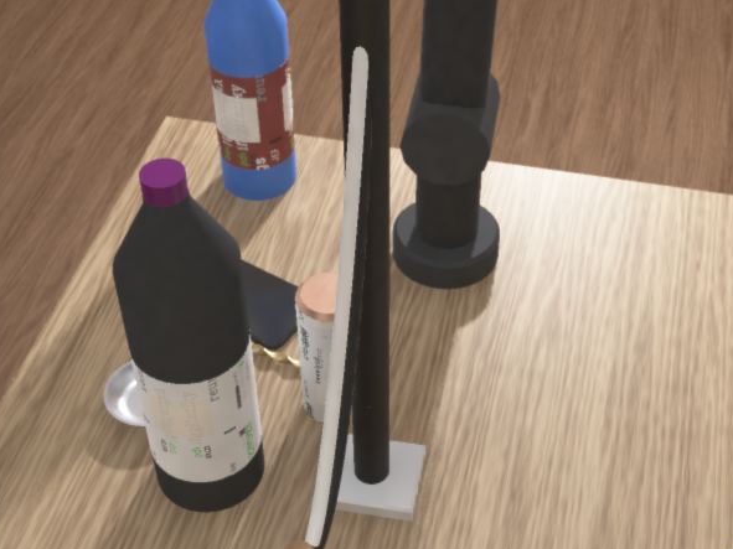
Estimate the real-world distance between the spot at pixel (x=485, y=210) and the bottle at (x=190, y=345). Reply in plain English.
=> It comes to 16.7 inches.
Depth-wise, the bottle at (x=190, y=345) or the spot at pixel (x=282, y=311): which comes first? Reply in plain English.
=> The bottle at (x=190, y=345) is closest.
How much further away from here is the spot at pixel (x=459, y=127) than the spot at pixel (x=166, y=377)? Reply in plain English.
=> by 6.2 inches
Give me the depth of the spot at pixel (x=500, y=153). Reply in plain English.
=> Looks like 106.7 inches.
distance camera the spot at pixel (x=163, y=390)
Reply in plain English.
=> I'd say 34.6 inches.
